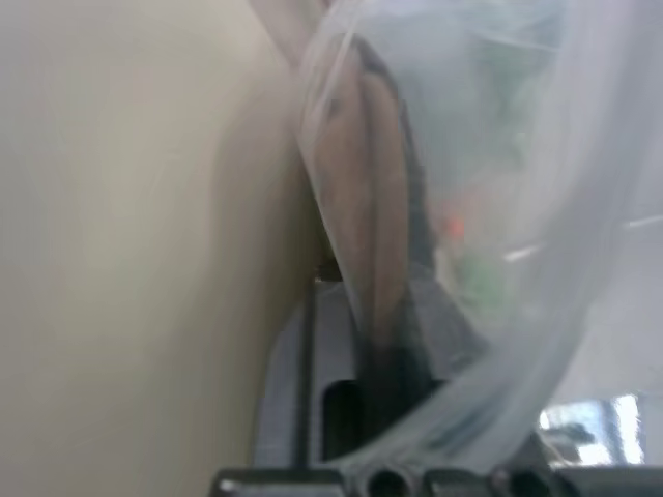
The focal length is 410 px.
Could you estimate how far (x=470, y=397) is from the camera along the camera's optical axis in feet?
0.225

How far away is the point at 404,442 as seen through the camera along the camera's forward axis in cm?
7.3

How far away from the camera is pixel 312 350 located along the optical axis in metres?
0.063

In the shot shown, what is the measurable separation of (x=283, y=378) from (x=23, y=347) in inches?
3.04

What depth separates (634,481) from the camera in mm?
52

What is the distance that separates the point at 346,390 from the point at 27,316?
87mm

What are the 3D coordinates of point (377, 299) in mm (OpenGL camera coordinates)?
(8, -8, -68)

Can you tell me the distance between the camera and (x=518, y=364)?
79mm

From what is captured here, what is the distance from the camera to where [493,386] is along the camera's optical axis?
6.6 cm

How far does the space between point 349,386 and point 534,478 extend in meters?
0.026

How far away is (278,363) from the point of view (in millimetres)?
66

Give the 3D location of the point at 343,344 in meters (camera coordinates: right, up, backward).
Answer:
(0.002, -0.014, -0.062)

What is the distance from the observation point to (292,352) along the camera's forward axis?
6.4 centimetres

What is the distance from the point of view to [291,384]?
0.061 metres

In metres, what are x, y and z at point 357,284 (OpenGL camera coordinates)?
(0.004, -0.006, -0.067)
